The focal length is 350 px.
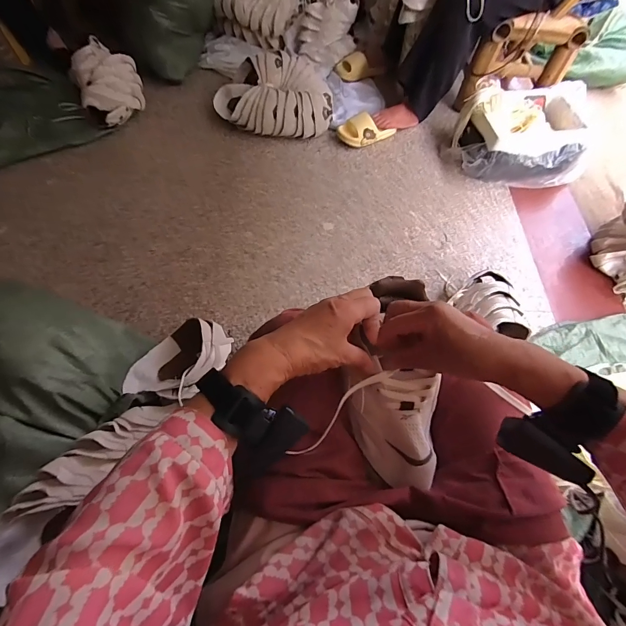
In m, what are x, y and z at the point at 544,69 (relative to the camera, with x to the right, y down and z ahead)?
(0.897, -0.942, 1.336)

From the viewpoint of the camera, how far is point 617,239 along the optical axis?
3.400ft

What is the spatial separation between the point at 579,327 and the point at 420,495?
33.19 inches

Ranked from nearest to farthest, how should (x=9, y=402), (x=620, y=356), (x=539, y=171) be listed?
(x=9, y=402)
(x=620, y=356)
(x=539, y=171)

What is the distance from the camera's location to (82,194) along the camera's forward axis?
3.847ft

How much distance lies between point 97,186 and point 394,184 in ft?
3.38

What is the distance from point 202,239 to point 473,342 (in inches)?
35.81

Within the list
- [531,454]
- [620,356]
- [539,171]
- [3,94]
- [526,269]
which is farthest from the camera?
[3,94]

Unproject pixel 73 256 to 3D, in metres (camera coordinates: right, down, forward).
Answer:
(-0.693, -0.164, 1.000)

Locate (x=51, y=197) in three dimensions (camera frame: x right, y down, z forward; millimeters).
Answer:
(-861, -381, 1137)

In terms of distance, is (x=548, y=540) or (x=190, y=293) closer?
(x=548, y=540)

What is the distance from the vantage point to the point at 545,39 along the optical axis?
3.945 feet

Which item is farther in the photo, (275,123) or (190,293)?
(275,123)

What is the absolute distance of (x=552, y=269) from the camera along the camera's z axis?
1077 mm

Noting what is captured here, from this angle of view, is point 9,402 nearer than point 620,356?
Yes

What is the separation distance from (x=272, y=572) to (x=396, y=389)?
8.11 inches

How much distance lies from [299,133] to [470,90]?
663 millimetres

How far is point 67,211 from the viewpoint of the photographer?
111.4 cm

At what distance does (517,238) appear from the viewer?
1094 millimetres

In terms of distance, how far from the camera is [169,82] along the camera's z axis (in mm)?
1445

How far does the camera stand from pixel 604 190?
1.32 meters

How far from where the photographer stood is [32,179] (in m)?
1.16

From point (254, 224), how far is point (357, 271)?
14.45 inches
